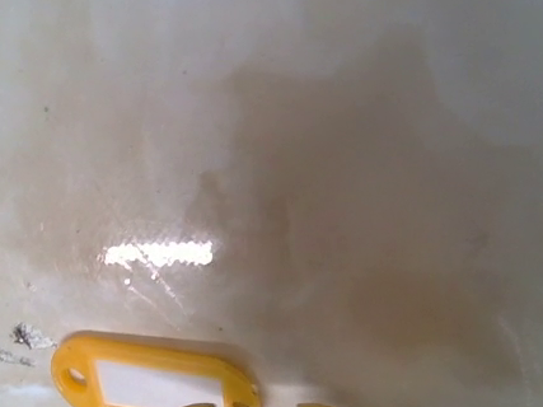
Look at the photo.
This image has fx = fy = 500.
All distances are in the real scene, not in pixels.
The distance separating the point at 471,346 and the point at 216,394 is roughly 2.0 inches.
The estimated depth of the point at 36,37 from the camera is 3.3 inches.
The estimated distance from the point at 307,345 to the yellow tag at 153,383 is 1.4 inches.
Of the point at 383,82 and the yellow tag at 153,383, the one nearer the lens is the point at 383,82.
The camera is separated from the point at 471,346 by 3.4 inches.
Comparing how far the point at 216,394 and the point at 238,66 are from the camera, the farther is the point at 216,394.
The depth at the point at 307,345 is 3.7 inches.
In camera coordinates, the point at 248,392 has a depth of 3.9 inches.
